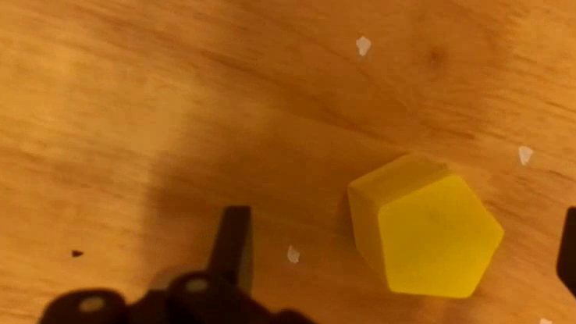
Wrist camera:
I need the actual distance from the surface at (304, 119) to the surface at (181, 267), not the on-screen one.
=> 2.8 inches
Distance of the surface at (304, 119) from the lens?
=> 8.2 inches
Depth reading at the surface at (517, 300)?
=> 8.9 inches
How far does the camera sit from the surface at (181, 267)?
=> 8.3 inches
